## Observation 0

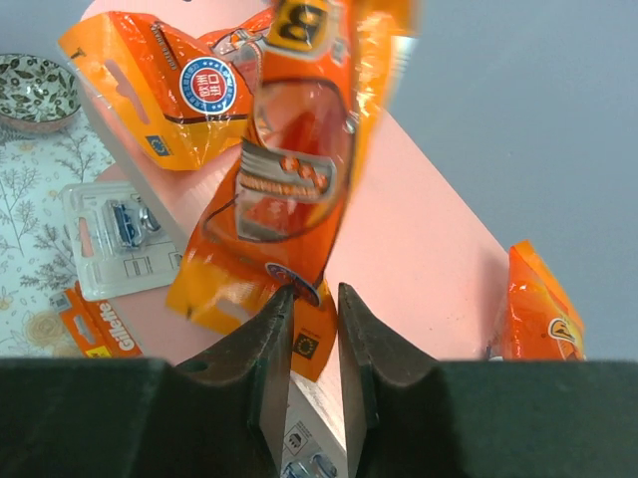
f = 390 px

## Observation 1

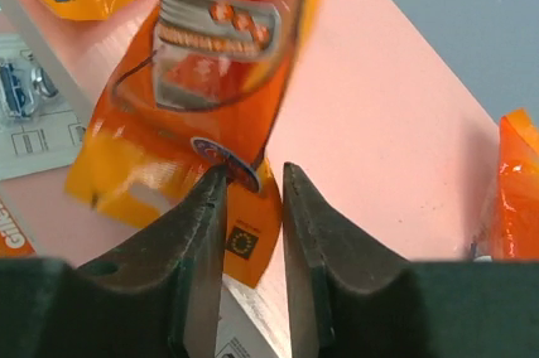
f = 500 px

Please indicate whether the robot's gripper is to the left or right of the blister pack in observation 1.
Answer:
Right.
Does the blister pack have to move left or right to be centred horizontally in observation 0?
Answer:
Right.
